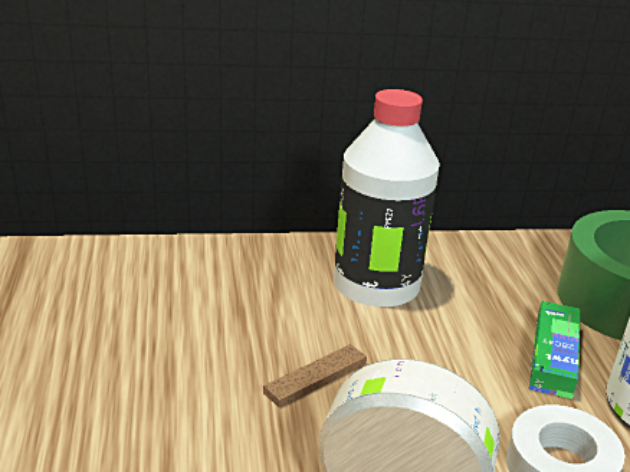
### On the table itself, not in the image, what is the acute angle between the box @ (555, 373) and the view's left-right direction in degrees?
73 deg.

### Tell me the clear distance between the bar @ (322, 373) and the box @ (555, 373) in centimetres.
10.3 cm.

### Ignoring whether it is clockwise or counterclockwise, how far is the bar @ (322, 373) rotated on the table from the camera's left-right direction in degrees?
39 deg.

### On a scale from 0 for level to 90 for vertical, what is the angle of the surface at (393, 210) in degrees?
90 deg.

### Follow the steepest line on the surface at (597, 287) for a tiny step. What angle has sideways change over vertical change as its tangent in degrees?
0 deg.

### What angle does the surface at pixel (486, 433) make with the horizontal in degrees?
57 deg.

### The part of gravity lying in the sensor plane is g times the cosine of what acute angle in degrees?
30 deg.

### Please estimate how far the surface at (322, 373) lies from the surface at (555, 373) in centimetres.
14.2 cm.

